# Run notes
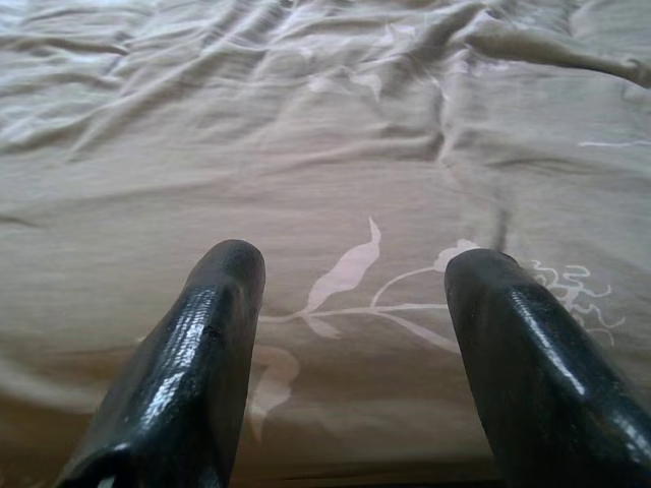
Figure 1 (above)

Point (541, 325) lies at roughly 66 mm from the camera.
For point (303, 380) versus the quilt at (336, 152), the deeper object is the quilt at (336, 152).
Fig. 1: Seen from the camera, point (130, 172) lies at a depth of 297 mm.
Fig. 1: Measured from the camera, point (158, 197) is 282 mm away.
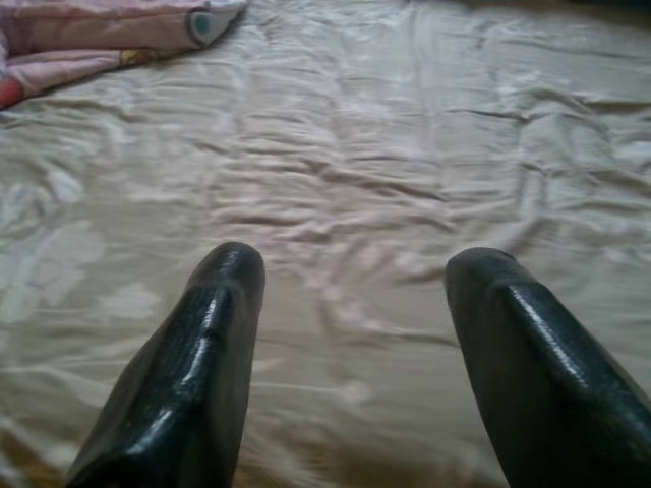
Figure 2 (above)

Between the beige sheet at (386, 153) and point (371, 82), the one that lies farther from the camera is point (371, 82).
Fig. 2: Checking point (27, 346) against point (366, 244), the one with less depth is point (27, 346).
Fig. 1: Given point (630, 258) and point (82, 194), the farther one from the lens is point (82, 194).
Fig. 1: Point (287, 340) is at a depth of 228 mm.
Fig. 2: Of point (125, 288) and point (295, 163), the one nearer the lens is point (125, 288).
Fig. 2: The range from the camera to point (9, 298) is 373 mm.
